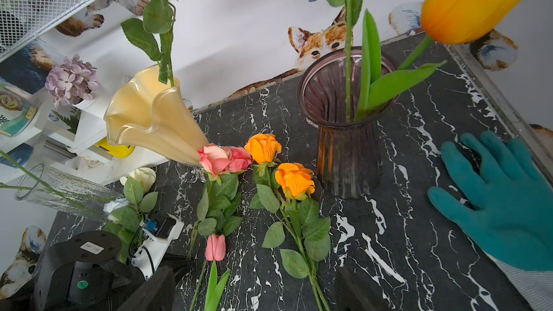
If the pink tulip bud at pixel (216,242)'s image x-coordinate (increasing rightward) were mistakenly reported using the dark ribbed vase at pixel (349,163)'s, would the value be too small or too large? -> too large
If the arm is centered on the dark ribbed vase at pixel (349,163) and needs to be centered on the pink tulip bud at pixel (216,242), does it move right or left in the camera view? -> left
